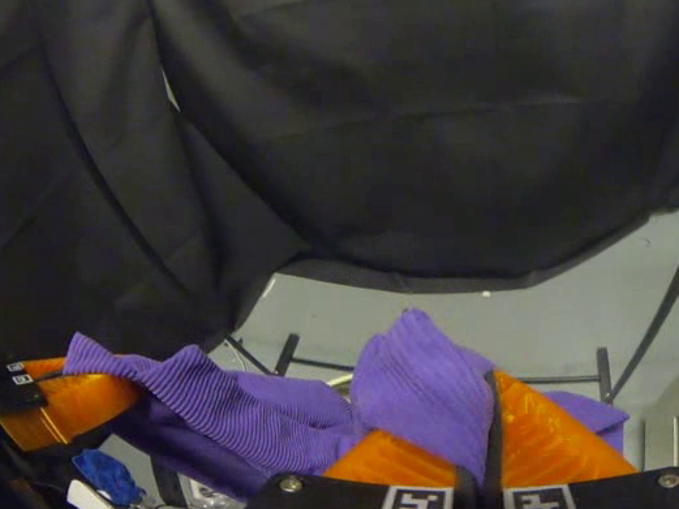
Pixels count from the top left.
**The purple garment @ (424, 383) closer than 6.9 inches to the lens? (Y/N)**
Y.

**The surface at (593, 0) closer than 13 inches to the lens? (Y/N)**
N.

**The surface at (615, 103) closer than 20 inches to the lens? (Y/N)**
N.

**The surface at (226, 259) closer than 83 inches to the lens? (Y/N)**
Y.

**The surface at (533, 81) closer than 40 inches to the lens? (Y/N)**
Y.

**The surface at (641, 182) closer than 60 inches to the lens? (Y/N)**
Y.

